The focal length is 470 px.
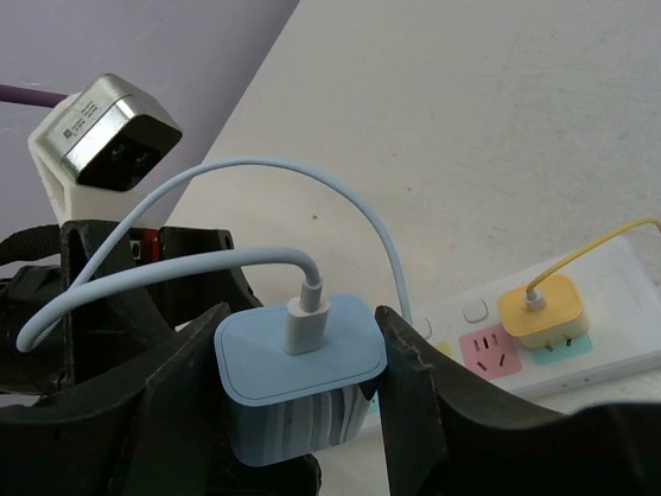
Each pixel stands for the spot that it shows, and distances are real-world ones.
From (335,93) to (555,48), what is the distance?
24.0 centimetres

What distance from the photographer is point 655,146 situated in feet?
1.085

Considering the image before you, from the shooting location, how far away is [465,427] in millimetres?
63

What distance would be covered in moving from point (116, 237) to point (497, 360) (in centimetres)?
24.2

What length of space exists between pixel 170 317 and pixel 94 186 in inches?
2.70

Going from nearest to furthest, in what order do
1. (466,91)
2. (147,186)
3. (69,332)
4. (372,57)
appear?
(69,332) < (466,91) < (372,57) < (147,186)

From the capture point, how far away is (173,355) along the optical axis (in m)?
0.101

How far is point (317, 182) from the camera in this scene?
1.672 feet

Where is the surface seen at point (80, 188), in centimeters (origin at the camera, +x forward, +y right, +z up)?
(18.5, -10.1, 2.4)

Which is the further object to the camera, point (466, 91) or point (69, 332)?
point (466, 91)

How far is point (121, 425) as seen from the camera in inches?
2.78

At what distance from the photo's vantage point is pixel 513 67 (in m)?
0.429

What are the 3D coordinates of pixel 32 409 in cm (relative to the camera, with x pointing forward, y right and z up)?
(6.9, -4.5, -2.5)

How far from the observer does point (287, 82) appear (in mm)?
622

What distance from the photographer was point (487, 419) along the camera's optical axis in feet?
0.212

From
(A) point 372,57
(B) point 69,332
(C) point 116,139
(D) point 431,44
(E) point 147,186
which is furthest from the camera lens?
(E) point 147,186

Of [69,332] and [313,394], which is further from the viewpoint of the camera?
[69,332]

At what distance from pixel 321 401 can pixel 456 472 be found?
5.0 cm

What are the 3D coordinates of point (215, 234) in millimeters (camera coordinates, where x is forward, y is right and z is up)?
(257, -64, 7)

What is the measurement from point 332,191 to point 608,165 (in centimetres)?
24.9

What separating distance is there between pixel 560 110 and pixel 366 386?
0.354 metres

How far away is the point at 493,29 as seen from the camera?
462 millimetres

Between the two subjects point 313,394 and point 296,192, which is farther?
point 296,192
